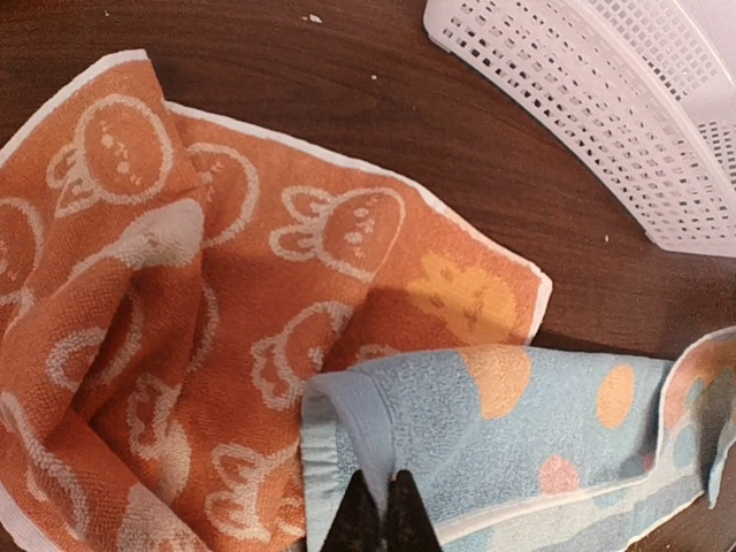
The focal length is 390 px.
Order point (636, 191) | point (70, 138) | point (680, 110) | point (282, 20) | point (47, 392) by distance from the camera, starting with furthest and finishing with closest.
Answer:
point (636, 191) → point (282, 20) → point (680, 110) → point (70, 138) → point (47, 392)

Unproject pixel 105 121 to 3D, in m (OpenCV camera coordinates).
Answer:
(-0.111, -0.068, 0.121)

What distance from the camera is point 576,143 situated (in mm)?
232

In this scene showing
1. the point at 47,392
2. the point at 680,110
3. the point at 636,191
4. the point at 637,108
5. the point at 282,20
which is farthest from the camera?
the point at 636,191

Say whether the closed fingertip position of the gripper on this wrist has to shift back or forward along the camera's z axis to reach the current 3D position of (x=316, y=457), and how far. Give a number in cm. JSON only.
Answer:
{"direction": "forward", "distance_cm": 4.3}

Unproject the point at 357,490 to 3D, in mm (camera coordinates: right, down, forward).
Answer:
(-5, 46, 80)

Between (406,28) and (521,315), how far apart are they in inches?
7.73

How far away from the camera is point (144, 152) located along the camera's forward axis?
5.24 inches

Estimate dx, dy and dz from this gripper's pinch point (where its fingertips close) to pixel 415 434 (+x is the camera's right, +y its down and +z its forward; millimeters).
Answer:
(11, -7, 23)

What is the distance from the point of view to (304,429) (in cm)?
13.3

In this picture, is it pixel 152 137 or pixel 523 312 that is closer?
pixel 152 137

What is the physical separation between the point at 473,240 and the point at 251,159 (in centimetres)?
11.8

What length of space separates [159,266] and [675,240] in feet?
1.123

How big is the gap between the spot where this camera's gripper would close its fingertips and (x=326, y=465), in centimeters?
5.1

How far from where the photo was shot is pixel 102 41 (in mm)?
146

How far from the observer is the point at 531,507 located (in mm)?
166

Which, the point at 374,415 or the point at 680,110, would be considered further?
the point at 680,110

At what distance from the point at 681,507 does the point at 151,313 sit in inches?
17.64

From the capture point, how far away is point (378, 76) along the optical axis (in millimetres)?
202

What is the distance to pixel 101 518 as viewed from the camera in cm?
7.7

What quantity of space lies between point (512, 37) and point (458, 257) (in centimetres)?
13.0

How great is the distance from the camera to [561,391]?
0.192 m

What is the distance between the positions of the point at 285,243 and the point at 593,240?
212 mm

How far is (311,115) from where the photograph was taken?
7.20 inches

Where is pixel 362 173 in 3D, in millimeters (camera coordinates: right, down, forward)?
(-7, -56, 183)

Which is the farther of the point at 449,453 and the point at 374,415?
the point at 449,453

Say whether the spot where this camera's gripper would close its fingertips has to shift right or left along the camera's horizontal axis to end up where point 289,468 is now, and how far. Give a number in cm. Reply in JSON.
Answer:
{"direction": "left", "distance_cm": 3.4}
